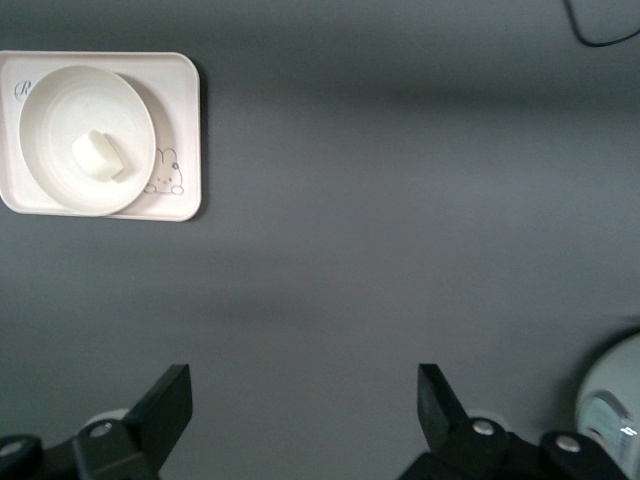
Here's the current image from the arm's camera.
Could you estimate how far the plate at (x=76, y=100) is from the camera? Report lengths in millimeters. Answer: 533
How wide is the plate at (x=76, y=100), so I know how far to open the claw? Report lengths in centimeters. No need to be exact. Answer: 19
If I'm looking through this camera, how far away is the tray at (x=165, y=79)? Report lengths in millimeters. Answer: 516
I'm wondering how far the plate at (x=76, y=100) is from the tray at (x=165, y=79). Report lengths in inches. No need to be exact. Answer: 5
